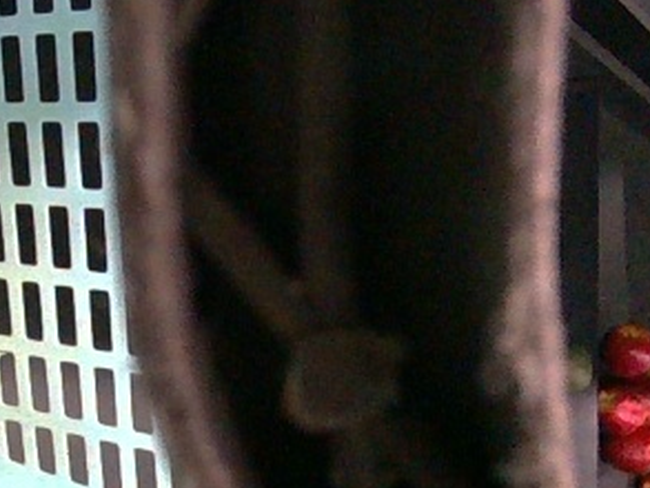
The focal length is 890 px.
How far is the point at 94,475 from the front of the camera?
28.9 centimetres

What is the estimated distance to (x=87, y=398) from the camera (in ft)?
0.933

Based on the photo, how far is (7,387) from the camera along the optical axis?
30.0cm

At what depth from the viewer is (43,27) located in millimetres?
263

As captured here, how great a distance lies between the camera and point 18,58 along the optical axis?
270 mm

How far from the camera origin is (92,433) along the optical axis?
286mm
